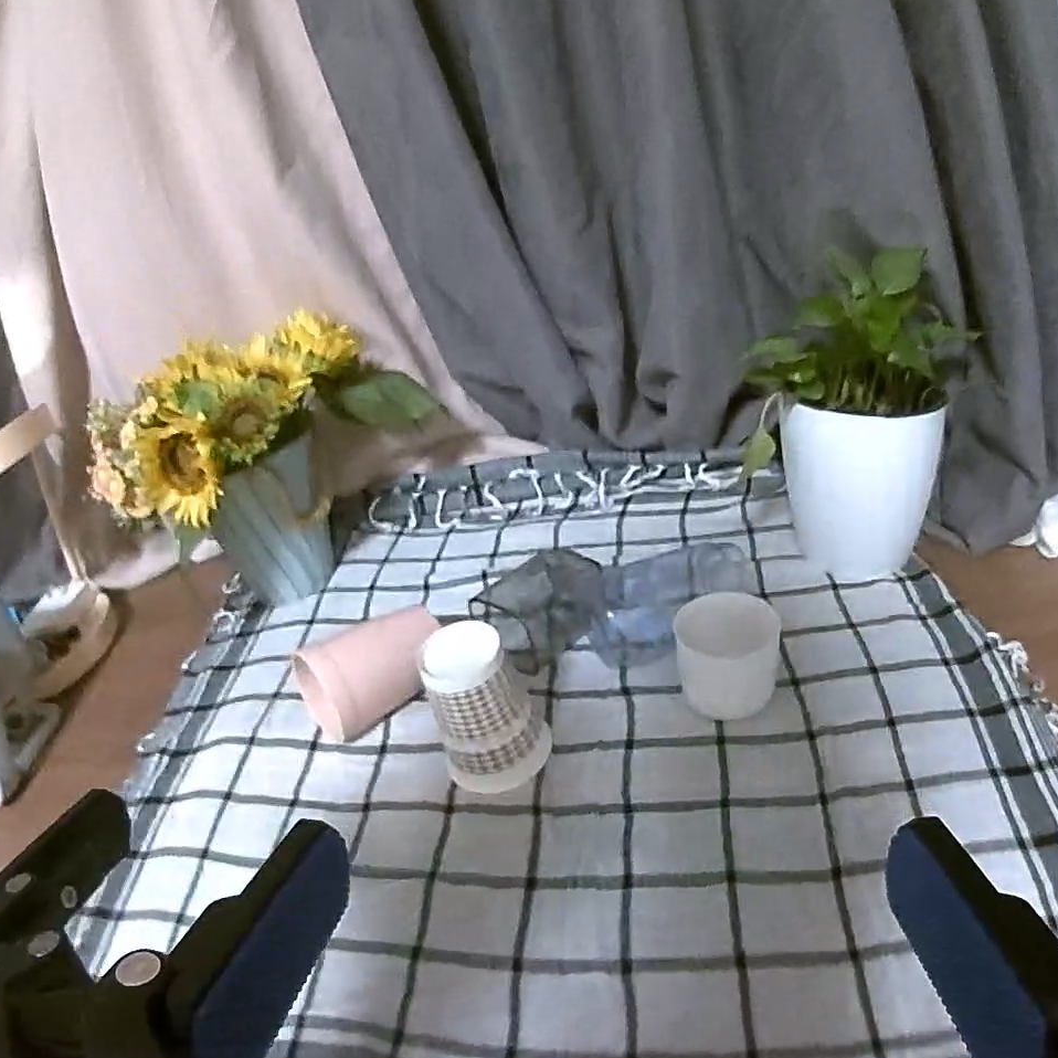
If paint floods the photo upward from the bottom, does the white cup @ (726, 655) stay clear of it longer than the potted plant @ (861, 493)? Answer in JSON.
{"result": "no"}

If I flick the white cup @ (726, 655) sideways toward whichever left-or-right border of the image is farthest, does it go left or right? Answer in JSON.
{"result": "left"}

